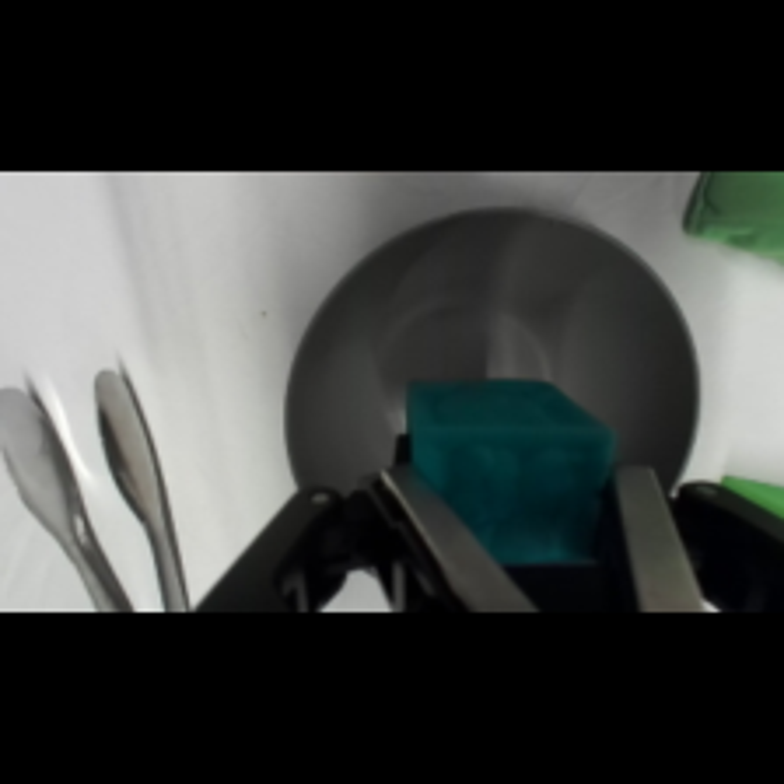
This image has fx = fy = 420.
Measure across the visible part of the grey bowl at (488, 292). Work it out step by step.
Actual size ≈ 16.2 cm
Edge pixels: (300, 354), (692, 345)
Apparent size = √((692 − 300)² + (354 − 345)²) = 392 px
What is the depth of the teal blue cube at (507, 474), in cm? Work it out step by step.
Actual size ≈ 5.0 cm
Edge pixels: (421, 474), (610, 474)
Apparent size = 610 − 421 = 189 px
Distance from the camera = focal length × actual size / apparent size = 420 × 5.0 / 189 = 11.1 cm
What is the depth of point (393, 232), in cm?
22.0
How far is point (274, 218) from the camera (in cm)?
21.7
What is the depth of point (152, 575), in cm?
26.2
